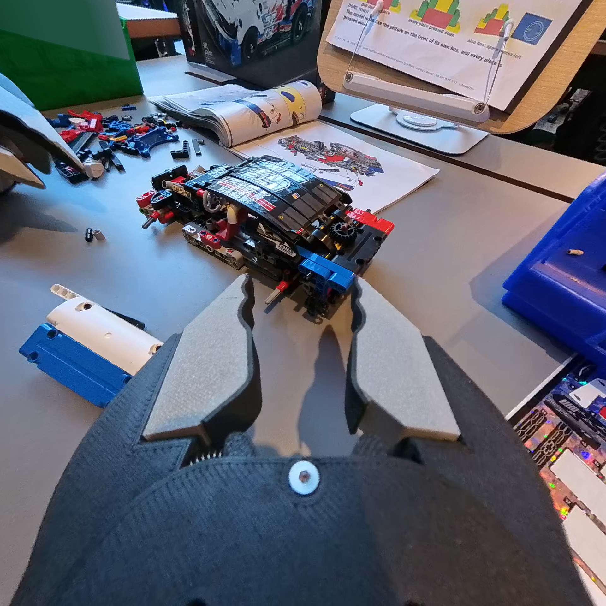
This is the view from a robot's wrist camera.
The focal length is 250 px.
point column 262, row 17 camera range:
49.5 cm
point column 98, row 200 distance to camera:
29.4 cm
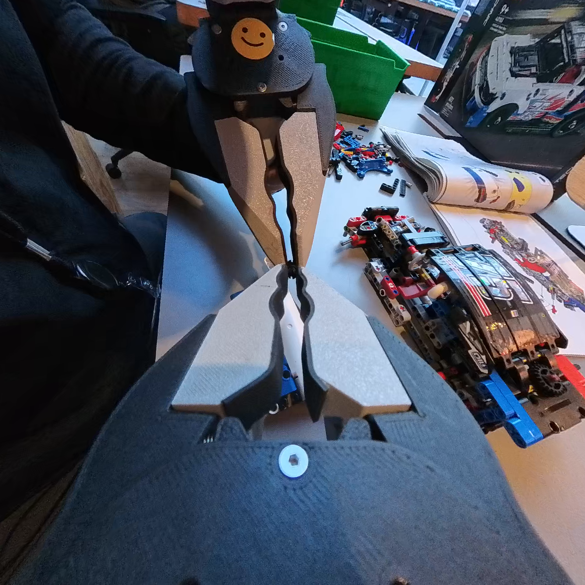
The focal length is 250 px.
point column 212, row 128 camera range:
14.7 cm
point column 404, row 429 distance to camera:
5.9 cm
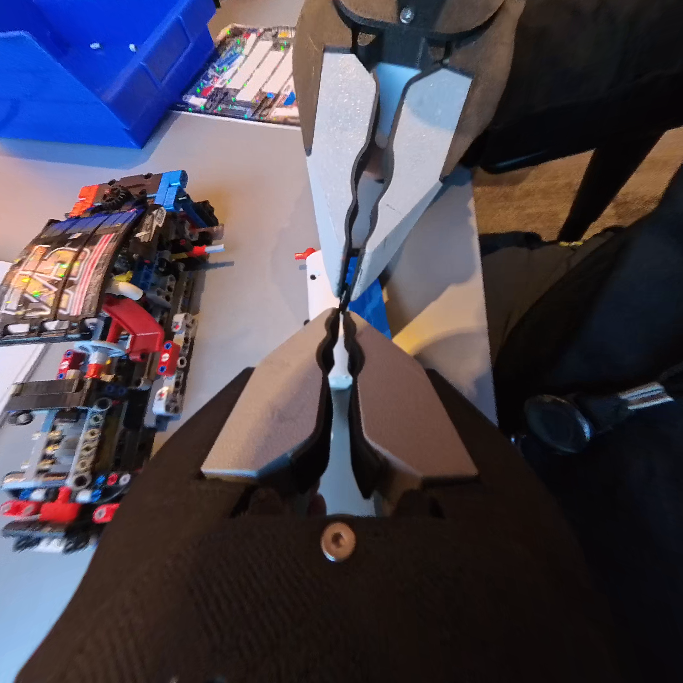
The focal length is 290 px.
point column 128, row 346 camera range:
19.4 cm
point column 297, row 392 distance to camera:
8.6 cm
